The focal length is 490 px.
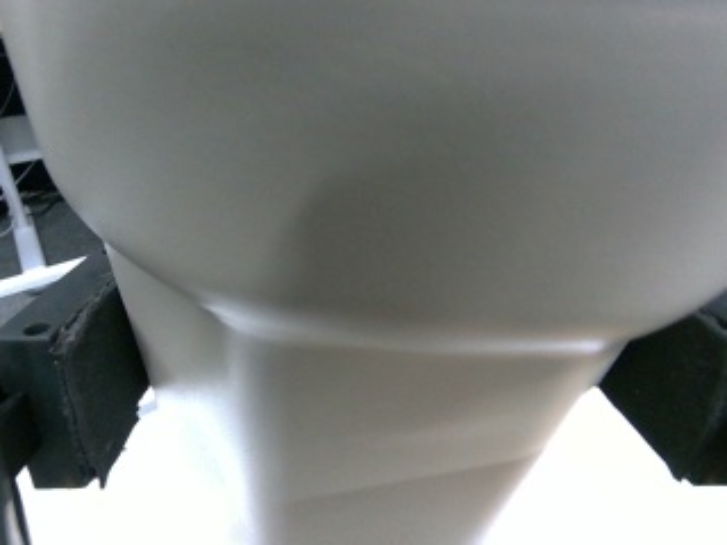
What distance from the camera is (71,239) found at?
5.271ft

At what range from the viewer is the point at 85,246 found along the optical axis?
1609mm

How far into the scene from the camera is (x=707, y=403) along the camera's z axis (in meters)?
0.077

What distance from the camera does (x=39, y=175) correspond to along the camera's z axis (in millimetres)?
1736

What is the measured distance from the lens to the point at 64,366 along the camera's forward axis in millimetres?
67

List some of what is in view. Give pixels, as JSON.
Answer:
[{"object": "white container", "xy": [400, 228]}]

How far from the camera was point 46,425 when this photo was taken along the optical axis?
0.070 metres

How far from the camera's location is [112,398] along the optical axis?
7.9 centimetres
